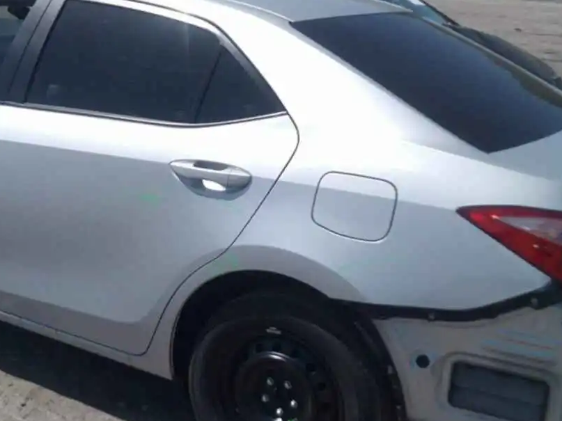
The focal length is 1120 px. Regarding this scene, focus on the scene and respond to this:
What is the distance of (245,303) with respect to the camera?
3.72 meters

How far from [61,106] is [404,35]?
135cm

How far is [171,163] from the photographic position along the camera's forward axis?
3.83 meters

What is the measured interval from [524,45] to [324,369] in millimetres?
16040

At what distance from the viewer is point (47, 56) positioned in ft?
14.1

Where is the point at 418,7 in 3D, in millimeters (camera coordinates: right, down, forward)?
(1293, -1920, 10624)

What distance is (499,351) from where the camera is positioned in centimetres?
339

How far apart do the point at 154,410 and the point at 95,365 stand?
0.48 metres

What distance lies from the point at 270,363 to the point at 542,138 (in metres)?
1.21

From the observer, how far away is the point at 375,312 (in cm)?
347

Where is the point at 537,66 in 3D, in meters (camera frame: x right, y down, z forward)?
(2.15, -1.21, 9.53)

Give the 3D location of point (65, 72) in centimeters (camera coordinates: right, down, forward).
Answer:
(-83, -53, 425)

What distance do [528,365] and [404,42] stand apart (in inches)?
56.7

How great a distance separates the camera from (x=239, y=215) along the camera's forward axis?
3.68 m

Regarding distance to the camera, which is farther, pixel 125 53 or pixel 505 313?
pixel 125 53

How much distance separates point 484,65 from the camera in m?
4.43

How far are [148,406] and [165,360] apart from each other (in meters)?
0.56

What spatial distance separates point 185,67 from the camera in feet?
13.2

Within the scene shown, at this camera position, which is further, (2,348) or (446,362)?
(2,348)

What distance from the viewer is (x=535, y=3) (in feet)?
107

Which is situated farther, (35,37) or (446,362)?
(35,37)
